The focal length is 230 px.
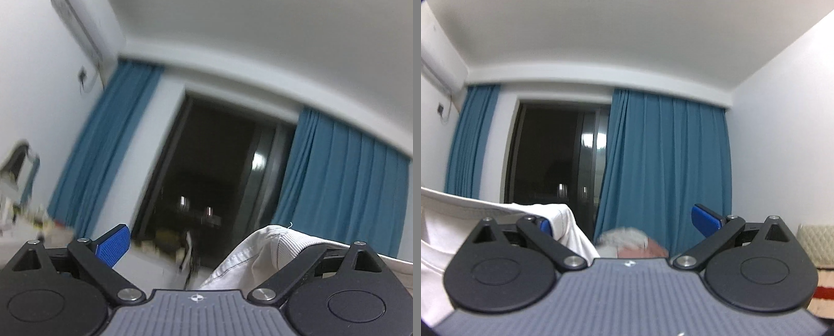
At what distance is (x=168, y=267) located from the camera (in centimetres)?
164.3

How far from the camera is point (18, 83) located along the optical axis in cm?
102.1

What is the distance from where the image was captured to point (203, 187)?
1919 millimetres

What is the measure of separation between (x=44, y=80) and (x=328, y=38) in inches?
80.01

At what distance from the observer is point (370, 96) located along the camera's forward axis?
1.553 meters

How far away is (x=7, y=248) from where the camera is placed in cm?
86.6

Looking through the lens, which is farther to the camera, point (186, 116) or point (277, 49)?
point (186, 116)

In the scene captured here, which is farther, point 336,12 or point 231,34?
point 231,34

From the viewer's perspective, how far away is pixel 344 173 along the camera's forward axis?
5.631ft

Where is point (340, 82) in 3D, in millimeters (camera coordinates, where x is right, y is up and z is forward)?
(1125, 724, 1596)

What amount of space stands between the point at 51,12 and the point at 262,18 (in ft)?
4.896

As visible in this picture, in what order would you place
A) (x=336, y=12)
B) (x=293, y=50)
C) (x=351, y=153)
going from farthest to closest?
(x=351, y=153) > (x=293, y=50) > (x=336, y=12)

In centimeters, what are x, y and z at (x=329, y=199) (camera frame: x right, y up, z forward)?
(101.1, -24.9, 167.8)

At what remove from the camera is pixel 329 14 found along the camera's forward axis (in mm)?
1096

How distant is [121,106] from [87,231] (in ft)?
3.624

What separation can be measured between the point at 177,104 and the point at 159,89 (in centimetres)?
24.4

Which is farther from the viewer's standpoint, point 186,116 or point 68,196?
point 186,116

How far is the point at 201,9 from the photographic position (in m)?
1.440

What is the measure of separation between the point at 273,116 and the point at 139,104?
3.866ft

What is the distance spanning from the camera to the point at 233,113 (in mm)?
2063

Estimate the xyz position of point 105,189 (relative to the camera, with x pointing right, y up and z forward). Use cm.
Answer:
(-82.0, -17.2, 174.3)

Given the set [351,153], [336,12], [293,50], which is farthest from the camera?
[351,153]

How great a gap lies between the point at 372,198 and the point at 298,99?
110.7cm
